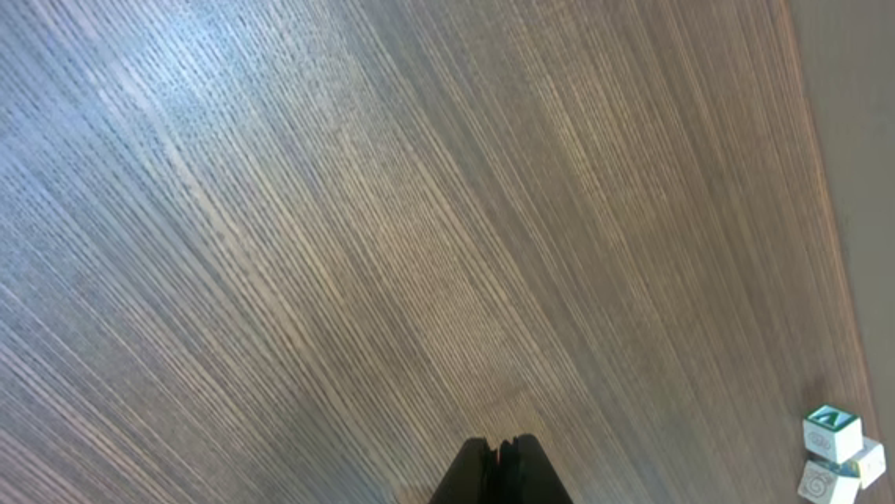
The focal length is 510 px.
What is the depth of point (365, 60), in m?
0.24
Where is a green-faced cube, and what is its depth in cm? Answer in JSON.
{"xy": [832, 432], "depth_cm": 39.5}
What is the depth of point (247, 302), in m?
0.24
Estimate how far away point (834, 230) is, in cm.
39.7
